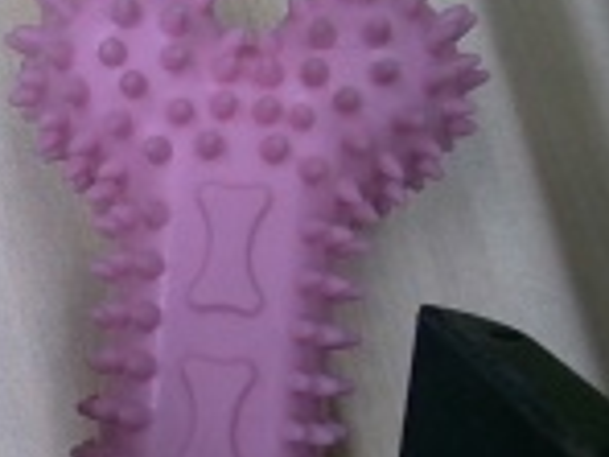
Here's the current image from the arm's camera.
Q: distance between point x=454, y=174 and point x=240, y=454?
(a) 15 millimeters
(b) 37 millimeters
(c) 24 millimeters
(d) 57 millimeters
(d)
How far away does point x=39, y=261 sit from the point where this was shot?
(a) 130 millimeters
(b) 64 millimeters
(a)
Let me know the depth of point x=454, y=174.
(a) 91 millimeters
(b) 140 millimeters
(c) 214 millimeters
(b)
Distance of point x=84, y=125 from the lens?
(a) 110 millimeters
(b) 65 millimeters
(a)
